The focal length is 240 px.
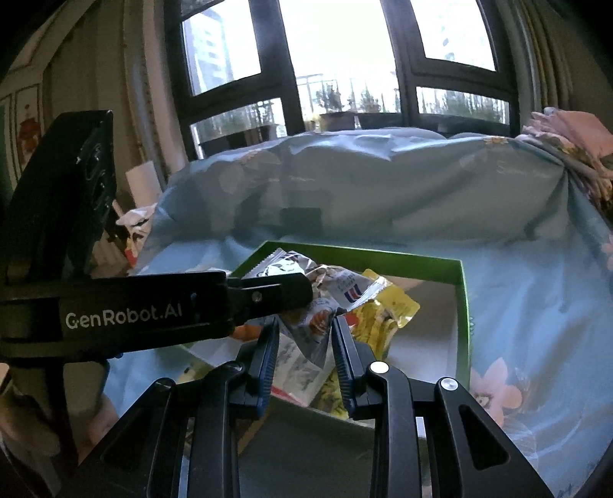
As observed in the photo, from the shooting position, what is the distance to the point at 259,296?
0.308 ft

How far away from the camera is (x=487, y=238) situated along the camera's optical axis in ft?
1.170

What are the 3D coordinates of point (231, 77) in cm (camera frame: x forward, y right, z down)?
(94.0, -39.2, -98.7)

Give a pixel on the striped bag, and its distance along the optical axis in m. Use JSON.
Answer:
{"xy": [351, 289], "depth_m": 0.136}

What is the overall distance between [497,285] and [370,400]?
32.9 centimetres

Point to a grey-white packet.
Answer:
[305, 349]

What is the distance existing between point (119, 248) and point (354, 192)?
133.4cm

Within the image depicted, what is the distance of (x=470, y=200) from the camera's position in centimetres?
38.6

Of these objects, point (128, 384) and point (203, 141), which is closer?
point (128, 384)

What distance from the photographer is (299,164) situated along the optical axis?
498 mm

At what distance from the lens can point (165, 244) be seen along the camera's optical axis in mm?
604

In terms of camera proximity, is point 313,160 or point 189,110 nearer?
point 313,160

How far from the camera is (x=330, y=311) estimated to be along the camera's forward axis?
0.383 feet

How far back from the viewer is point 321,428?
0.494 feet

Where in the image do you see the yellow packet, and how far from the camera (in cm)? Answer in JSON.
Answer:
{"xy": [383, 312], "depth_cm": 20.2}

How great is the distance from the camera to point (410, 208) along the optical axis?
43.2 cm

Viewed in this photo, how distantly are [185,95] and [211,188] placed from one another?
3.111 ft

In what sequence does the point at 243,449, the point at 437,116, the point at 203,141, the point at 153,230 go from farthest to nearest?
the point at 203,141 > the point at 437,116 > the point at 153,230 > the point at 243,449

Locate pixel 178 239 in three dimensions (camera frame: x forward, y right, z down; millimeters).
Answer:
(611, -363, -63)

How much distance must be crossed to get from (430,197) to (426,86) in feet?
2.760
